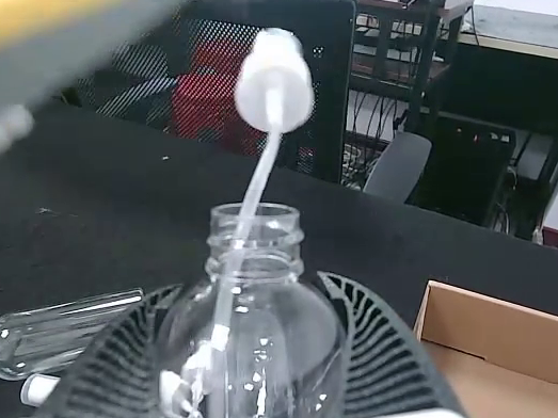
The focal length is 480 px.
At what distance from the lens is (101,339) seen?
99 mm

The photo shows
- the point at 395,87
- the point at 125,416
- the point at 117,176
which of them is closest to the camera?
the point at 125,416

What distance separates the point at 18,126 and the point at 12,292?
0.354m

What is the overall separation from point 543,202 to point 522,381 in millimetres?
1617

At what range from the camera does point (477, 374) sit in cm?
37.9

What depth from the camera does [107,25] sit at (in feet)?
0.349

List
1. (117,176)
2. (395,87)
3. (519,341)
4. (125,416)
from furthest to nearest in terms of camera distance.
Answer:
(395,87), (117,176), (519,341), (125,416)

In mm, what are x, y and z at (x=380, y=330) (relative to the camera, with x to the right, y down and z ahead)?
(21, 25, 102)

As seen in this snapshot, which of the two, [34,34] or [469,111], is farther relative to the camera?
[469,111]

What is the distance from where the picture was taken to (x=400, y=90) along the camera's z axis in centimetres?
147.6

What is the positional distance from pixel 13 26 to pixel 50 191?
0.506 meters

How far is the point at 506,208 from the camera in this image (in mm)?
1879

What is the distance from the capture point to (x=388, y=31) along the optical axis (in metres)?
1.447

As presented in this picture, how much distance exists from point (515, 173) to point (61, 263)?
5.730 ft

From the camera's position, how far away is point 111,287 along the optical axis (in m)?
0.422

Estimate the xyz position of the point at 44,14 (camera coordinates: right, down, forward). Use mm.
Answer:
(-46, -38, 94)

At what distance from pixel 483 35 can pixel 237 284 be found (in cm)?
168.7

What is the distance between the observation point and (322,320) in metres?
0.108

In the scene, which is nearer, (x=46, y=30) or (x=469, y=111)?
(x=46, y=30)

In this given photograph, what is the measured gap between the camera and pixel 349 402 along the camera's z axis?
3.42 inches

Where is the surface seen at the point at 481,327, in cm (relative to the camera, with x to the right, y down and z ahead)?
(15.8, 9.3, 38.0)

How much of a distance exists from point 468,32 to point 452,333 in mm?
1459
